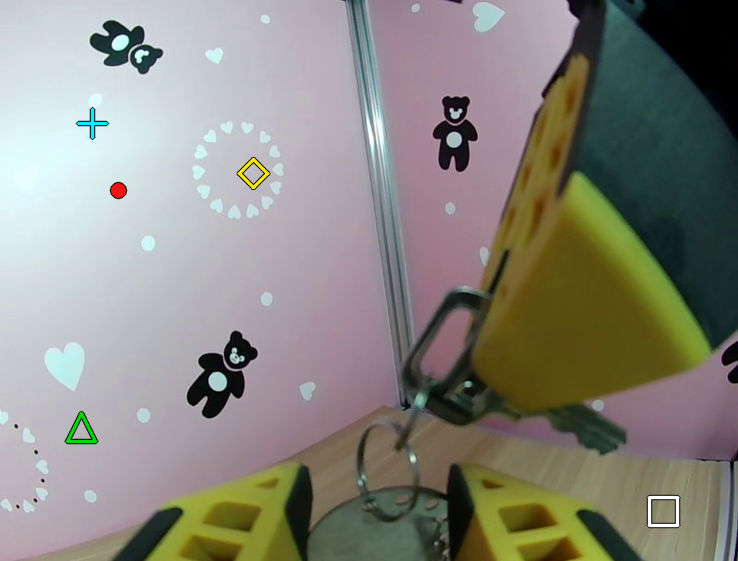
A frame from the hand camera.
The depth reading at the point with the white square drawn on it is 31.0 centimeters.
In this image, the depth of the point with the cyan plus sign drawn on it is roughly 40.8 centimeters.
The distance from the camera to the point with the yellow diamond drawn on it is 62.0 centimeters.
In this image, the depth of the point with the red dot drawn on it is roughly 45.3 centimeters.
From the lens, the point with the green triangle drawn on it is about 39.7 centimeters away.
